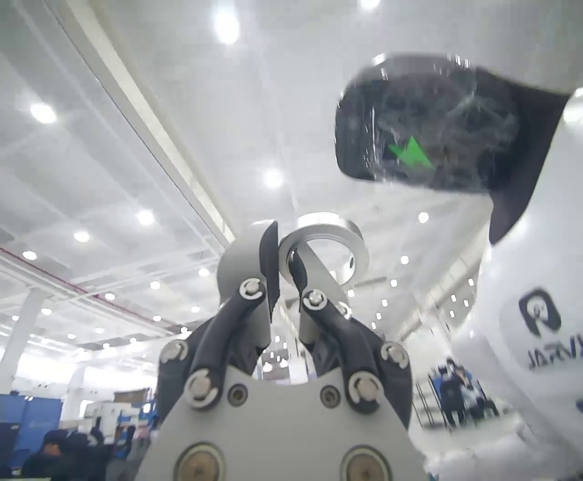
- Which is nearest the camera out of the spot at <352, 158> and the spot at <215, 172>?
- The spot at <352, 158> sits closer.
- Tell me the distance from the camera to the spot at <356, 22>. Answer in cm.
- It's about 464 cm away.
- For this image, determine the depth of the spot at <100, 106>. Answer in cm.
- Approximately 505 cm.
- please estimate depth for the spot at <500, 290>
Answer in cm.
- Looks like 18 cm.
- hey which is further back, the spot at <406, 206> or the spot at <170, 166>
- The spot at <406, 206> is more distant.
